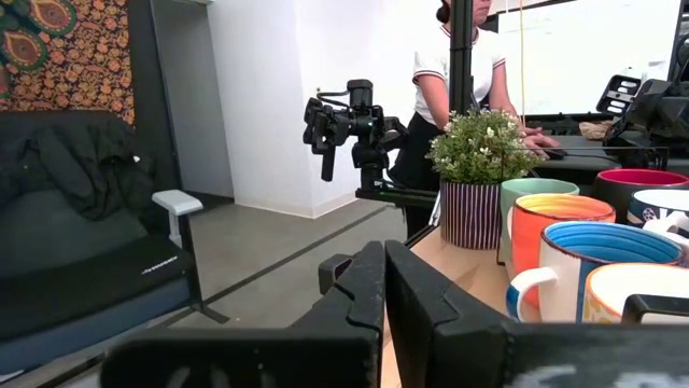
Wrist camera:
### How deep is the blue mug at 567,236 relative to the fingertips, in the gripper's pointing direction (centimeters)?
16.4 centimeters.

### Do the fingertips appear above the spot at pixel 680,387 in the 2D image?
Yes.

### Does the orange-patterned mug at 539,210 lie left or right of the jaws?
Right.

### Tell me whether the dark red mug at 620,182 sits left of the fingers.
No.

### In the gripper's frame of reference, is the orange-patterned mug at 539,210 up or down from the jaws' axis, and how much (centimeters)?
Down 8.0 centimeters.

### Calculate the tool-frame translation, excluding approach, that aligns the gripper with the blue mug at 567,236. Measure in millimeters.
Right 170 millimeters, down 78 millimeters.

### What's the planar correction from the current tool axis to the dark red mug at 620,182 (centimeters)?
Right 29.4 centimeters, down 6.9 centimeters.

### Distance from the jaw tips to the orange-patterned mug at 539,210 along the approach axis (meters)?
0.223 meters.

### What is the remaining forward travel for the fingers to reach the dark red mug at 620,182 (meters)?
0.277 meters.

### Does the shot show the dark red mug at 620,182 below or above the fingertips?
Above.

